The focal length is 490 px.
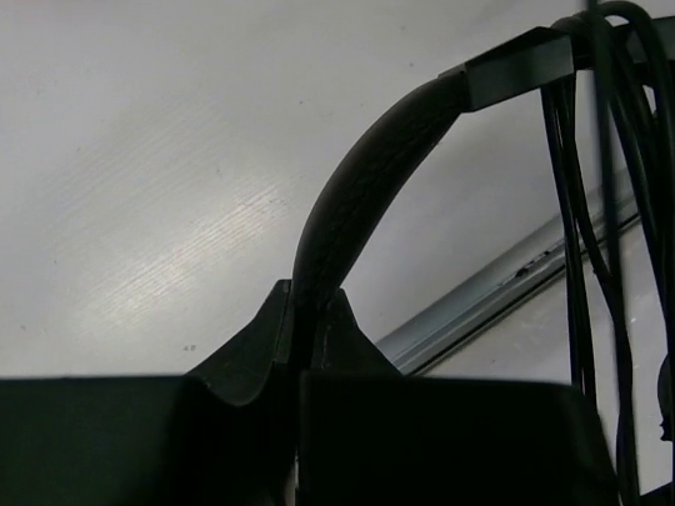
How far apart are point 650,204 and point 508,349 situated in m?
0.31

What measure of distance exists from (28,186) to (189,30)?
17.7 centimetres

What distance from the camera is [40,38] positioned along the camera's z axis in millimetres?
372

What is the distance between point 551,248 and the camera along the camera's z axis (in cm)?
40.5

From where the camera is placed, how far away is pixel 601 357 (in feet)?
1.33

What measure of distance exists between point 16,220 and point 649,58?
423 mm

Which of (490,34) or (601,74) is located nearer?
(601,74)

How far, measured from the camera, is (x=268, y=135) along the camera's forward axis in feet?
1.27

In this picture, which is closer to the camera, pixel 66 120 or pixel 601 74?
pixel 601 74

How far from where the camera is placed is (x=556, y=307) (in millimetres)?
401

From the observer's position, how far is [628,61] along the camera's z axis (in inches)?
4.20

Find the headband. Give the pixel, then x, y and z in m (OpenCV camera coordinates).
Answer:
(365,179), at (0.006, -0.017, 0.111)

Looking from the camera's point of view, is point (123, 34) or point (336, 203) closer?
point (336, 203)

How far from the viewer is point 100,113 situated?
1.241 ft

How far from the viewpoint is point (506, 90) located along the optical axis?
0.11 m

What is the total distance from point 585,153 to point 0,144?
462 mm

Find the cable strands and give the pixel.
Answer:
[584, 223]

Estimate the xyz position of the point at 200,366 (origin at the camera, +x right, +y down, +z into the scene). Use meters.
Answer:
(-0.024, 0.020, 0.085)

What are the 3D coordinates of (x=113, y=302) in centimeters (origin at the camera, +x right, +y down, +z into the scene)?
(-17.9, 4.0, 39.0)
